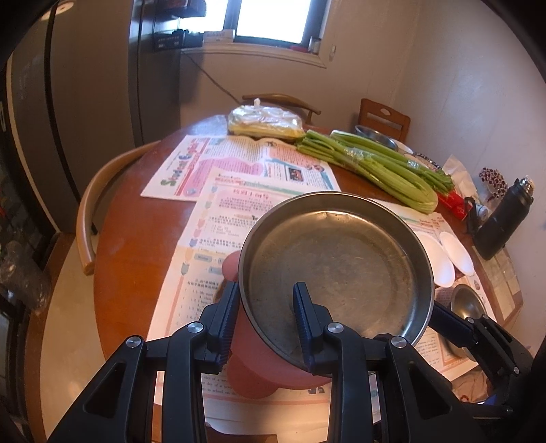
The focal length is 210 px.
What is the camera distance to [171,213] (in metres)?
0.299

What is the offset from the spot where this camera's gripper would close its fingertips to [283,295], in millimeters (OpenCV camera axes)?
(9, 6, 4)

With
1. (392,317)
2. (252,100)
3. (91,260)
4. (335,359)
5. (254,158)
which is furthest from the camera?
(252,100)

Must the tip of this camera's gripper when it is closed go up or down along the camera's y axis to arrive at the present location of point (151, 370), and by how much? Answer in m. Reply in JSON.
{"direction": "down", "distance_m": 0.019}

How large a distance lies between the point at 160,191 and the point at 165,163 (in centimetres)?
9.9

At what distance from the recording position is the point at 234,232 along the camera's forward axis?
29.4 centimetres

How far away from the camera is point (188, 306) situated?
0.694 feet

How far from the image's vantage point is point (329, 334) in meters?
0.074

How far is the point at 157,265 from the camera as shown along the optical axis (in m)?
0.237

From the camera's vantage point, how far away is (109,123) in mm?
563

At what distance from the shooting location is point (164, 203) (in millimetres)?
310

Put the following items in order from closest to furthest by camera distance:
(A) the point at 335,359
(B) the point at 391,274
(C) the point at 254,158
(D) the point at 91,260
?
1. (A) the point at 335,359
2. (B) the point at 391,274
3. (D) the point at 91,260
4. (C) the point at 254,158

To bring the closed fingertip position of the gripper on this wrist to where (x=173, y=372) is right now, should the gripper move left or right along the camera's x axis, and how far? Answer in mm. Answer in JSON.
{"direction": "left", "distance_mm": 30}

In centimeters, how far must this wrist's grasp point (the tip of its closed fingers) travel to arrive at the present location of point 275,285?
0.9

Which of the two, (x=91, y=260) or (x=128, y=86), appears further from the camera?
(x=128, y=86)

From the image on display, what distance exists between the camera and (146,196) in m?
0.314

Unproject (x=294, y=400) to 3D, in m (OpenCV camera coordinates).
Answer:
(0.025, 0.167, 0.160)

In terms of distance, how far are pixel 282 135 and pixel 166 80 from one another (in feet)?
2.717

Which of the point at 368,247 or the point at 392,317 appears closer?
the point at 392,317

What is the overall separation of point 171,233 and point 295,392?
0.252 metres

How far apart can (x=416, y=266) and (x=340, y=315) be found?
0.070 meters

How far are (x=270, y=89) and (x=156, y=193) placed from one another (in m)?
1.191

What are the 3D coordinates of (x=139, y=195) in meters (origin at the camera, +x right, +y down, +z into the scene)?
(-0.226, -0.067, 0.314)

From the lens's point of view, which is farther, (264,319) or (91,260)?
(91,260)

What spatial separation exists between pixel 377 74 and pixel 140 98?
146.9 centimetres

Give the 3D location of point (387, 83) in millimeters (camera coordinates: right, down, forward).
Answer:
(866, -1095, 1064)

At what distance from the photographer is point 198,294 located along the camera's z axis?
223 millimetres
